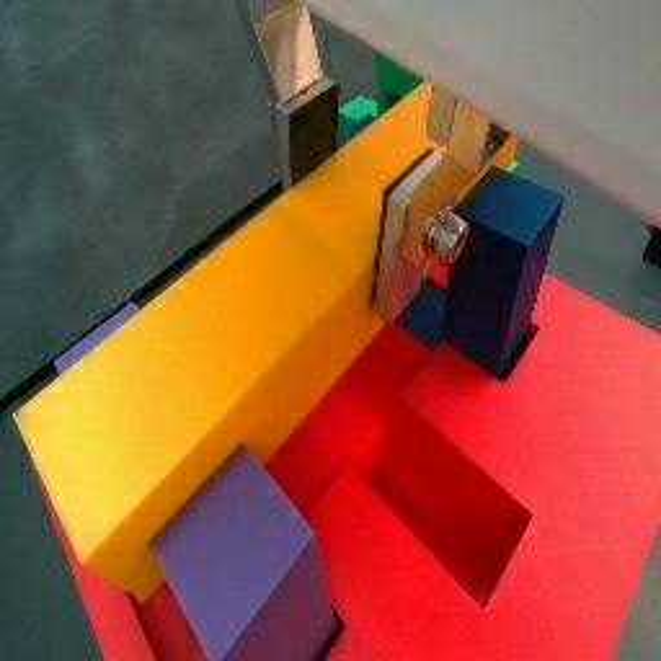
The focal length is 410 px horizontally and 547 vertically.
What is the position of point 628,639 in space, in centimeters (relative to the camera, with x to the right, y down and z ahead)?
(12.8, 9.6, 16.8)

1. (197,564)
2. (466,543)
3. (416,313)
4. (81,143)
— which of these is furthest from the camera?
(81,143)

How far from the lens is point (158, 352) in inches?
4.20

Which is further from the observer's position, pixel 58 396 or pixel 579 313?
pixel 579 313

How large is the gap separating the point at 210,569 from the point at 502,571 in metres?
0.137

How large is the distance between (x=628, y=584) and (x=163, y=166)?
352 mm

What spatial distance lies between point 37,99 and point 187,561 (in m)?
0.321

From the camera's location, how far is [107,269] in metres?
0.312

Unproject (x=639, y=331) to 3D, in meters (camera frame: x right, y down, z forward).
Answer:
(0.145, -0.001, 0.184)

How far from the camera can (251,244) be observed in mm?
125

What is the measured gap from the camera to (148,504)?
0.301 feet

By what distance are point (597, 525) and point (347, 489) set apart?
9.0 centimetres

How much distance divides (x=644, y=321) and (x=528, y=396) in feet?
0.474

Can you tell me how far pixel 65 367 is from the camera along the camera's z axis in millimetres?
134

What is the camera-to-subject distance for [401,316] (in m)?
0.220

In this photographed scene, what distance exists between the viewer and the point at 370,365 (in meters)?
0.204

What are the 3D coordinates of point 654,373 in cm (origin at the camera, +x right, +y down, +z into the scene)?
(14.2, 1.3, 17.1)

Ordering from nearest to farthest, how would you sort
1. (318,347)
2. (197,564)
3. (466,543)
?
(197,564) < (318,347) < (466,543)

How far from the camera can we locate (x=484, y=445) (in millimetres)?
163

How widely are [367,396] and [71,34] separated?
31.6 cm

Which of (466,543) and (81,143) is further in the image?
(81,143)

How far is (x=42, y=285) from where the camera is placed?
0.961 feet

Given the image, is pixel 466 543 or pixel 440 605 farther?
pixel 466 543
